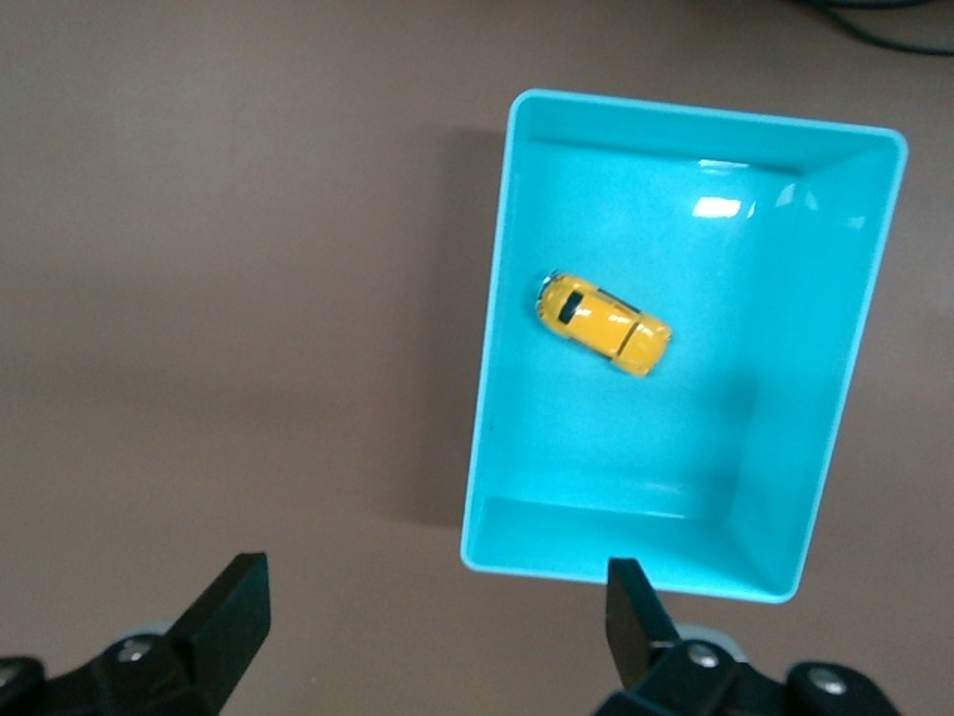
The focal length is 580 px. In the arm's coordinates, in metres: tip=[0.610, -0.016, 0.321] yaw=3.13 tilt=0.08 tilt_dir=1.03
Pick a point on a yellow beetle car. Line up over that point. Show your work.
Yellow beetle car: at (601, 324)
Going straight down, the gripper lands at: (479, 360)
Offset right in the picture ~ 0.094 m
Offset up in the picture ~ 0.035 m
Picture right, in the arm's axes = (cos(yaw), sin(yaw)) = (cos(3.13), sin(3.13)) = (-1.000, 0.012)
Picture up, in the arm's axes = (-sin(yaw), cos(yaw)) = (-0.012, -1.000)
Move = offset right * picture right + offset up * picture up = 0.094 * (-1.000, 0.012) + 0.035 * (-0.012, -1.000) = (-0.094, -0.034) m
Goal = tip + move = (0.610, -0.016) + (-0.094, -0.034) = (0.516, -0.050) m
Length of the move = sqrt((-0.094)**2 + (-0.034)**2) = 0.100 m
Lined up before the move (within 0.02 m)? 0.100 >= 0.02, so no
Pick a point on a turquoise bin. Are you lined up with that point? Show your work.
Turquoise bin: at (626, 542)
Going straight down, the gripper lands at: (479, 360)
Offset right in the picture ~ 0.117 m
Offset up in the picture ~ -0.139 m
Picture right, in the arm's axes = (cos(yaw), sin(yaw)) = (cos(3.13), sin(3.13)) = (-1.000, 0.012)
Picture up, in the arm's axes = (-sin(yaw), cos(yaw)) = (-0.012, -1.000)
Move = offset right * picture right + offset up * picture up = 0.117 * (-1.000, 0.012) + (-0.139) * (-0.012, -1.000) = (-0.115, 0.140) m
Goal = tip + move = (0.610, -0.016) + (-0.115, 0.140) = (0.495, 0.124) m
Length of the move = sqrt((-0.115)**2 + 0.140**2) = 0.181 m
Lined up (within 0.02 m)? 0.181 >= 0.02, so no
